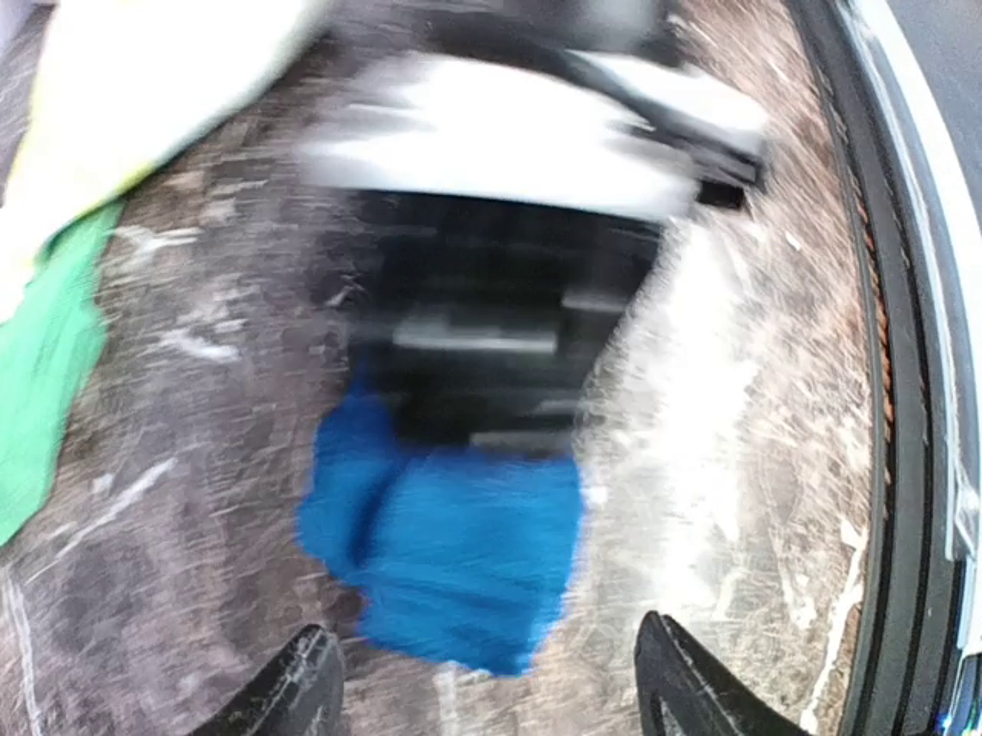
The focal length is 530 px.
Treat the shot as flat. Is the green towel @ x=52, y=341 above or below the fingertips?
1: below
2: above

2

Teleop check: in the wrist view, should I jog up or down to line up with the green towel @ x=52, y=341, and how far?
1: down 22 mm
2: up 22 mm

2

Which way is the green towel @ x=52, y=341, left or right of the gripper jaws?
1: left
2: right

1

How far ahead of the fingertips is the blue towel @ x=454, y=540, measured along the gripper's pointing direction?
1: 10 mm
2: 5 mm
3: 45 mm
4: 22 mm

3

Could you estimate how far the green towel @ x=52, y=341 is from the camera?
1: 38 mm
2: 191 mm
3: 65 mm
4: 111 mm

2

